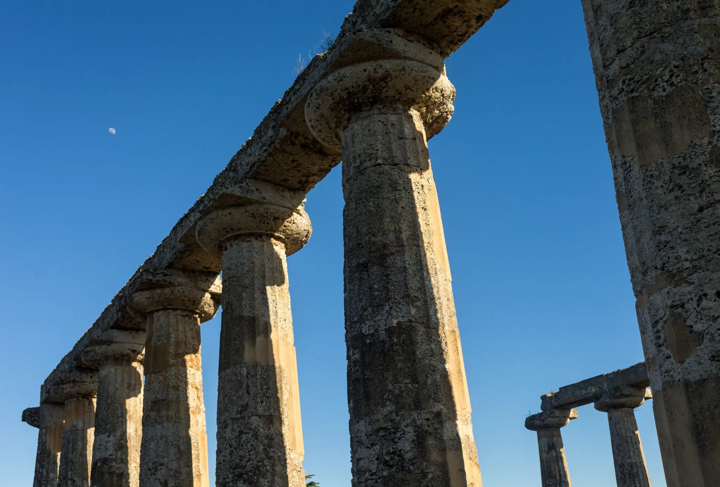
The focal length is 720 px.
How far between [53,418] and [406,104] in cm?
2011

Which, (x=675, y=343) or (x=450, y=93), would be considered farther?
(x=450, y=93)

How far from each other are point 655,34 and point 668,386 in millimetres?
2453

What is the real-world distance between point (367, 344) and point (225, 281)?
556cm

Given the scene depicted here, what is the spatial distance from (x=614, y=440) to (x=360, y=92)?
19.3m

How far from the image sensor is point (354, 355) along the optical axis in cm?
841

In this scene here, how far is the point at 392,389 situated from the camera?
793 centimetres

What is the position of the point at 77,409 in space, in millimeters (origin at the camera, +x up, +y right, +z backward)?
(-5100, -8662, -22172)

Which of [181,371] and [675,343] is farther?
[181,371]

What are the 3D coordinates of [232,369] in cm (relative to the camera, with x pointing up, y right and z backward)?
(-215, -217, -1230)

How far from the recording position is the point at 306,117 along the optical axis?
10.7m

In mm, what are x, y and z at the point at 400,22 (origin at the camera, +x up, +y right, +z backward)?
(2914, 530, -9508)

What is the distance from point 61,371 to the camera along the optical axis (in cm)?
2198

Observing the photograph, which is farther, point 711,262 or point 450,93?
point 450,93

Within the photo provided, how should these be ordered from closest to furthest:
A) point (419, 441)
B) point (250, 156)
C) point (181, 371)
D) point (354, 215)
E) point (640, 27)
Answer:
point (640, 27)
point (419, 441)
point (354, 215)
point (250, 156)
point (181, 371)

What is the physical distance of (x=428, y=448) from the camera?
24.9 ft

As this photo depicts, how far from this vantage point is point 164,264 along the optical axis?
16203 mm

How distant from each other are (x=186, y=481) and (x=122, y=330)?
5589 mm

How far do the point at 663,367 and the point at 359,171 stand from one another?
5.54 meters

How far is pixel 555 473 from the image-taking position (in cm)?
2775

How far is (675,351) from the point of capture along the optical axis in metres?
4.34

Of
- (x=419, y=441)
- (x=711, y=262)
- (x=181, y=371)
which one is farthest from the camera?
(x=181, y=371)

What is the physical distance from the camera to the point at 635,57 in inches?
201
